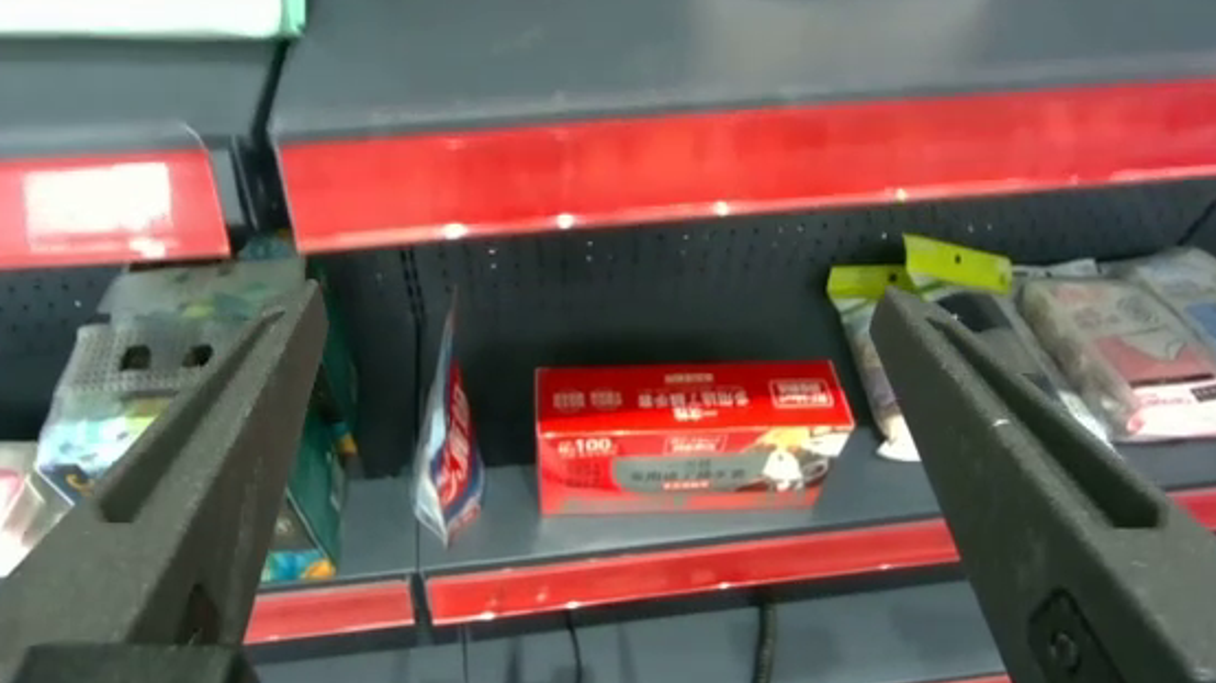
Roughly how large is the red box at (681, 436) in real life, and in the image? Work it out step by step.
Actual size ~ 23.7 cm
Edge pixels: (536, 441), (849, 432)
Size in pixels = sqrt((849 - 536)**2 + (441 - 432)**2) = 313 px
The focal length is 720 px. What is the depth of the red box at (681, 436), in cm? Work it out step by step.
Depth = focal length * actual size / size in pixels = 720 * 23.7 / 313 = 54.5 cm
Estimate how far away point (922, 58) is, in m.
0.299
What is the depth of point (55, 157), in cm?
26.2
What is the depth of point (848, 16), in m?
0.331
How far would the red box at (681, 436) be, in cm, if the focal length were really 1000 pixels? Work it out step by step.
Depth = focal length * actual size / size in pixels = 1000 * 23.7 / 313 = 75.7 cm
